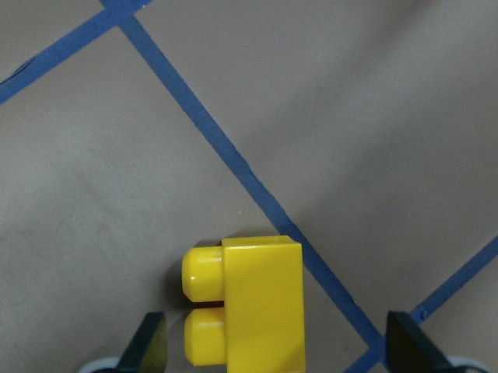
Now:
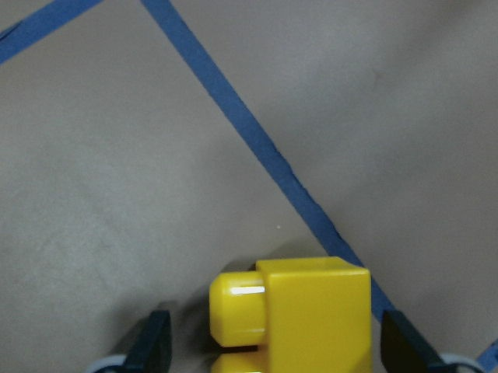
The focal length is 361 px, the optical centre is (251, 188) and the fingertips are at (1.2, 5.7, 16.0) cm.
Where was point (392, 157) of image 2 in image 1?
[331, 155]
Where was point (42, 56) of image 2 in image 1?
[52, 83]
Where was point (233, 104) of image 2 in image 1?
[202, 117]
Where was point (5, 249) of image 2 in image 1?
[28, 231]
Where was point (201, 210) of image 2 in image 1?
[178, 200]
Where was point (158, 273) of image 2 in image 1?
[145, 248]
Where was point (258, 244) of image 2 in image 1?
[224, 226]
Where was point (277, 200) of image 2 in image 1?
[239, 192]
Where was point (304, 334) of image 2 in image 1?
[252, 292]
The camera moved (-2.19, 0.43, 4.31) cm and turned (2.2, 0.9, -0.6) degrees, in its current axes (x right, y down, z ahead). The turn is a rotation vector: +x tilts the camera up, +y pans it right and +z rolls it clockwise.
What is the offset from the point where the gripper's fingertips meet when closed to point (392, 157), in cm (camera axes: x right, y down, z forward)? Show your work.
In image 1: (331, 155)
Lens distortion: small
Without the rotation = (331, 155) rotated by (-2.2, -0.9, 0.6) degrees = (325, 170)
Parallax in x = 325 - 392 = -67 px
Pixels from centre = 325 - 251 = 74 px
Depth = (focal length × move right - pixels from centre × move ahead) / parallax = (361 × (-2.19) - 74 × 4.31) / (-67) = (-790.59 - 318.94) / (-67) = -1109.53 / (-67) = 16.6 cm
Right of the camera = (x - centre x) × depth / focal length = (392 - 251) × 16.6 / 361 = 6.5 cm
Down from the camera = (y - centre y) × depth / focal length = (157 - 188) × 16.6 / 361 = -1.4 cm
From the fingertips = (right, down, depth) - fingertips = (6.5, -1.4, 16.6) - (1.2, 5.7, 16.0) = (5.3, -7.1, 0.6) cm
Between the fingers? no
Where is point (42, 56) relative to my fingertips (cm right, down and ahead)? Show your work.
In image 1: (52, 83)
Lens distortion: small
Without the rotation = (52, 83) rotated by (-2.2, -0.9, 0.6) degrees = (48, 95)
Parallax in y = 95 - 56 = 39 px
Pixels from centre = 95 - 188 = -93 px
Depth = (focal length × move down - pixels from centre × move ahead) / parallax = (361 × 0.43 - (-93) × 4.31) / 39 = (155.23 - (-400.83)) / 39 = 556.06 / 39 = 14.3 cm
Right of the camera = (x - centre x) × depth / focal length = (42 - 251) × 14.3 / 361 = -8.3 cm
Down from the camera = (y - centre y) × depth / focal length = (56 - 188) × 14.3 / 361 = -5.2 cm
From the fingertips = (right, down, depth) - fingertips = (-8.3, -5.2, 14.3) - (1.2, 5.7, 16.0) = (-9.5, -10.9, -1.7) cm
Between the fingers? no
